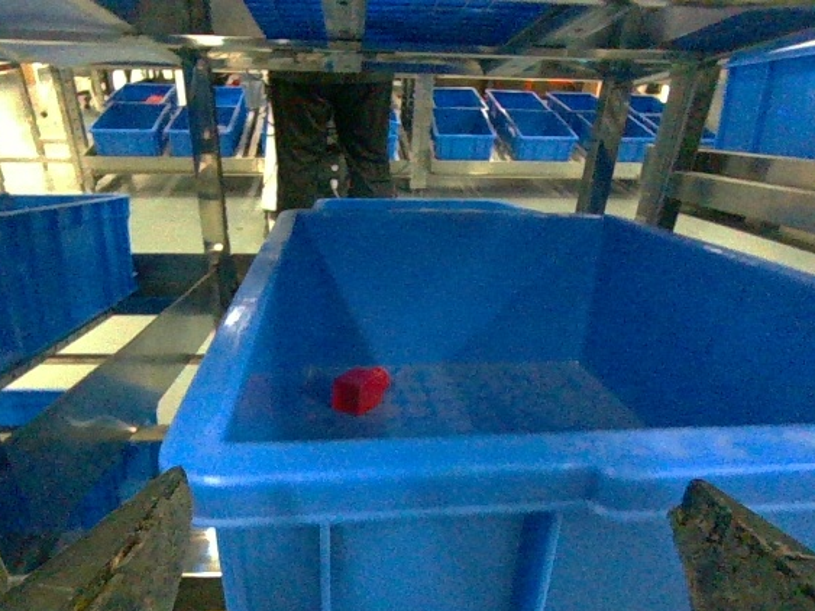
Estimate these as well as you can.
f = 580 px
lateral move to align with the red block at (359, 388):
left: 1.5 in
end effector advance needed to reach the red block at (359, 388):
14.8 in
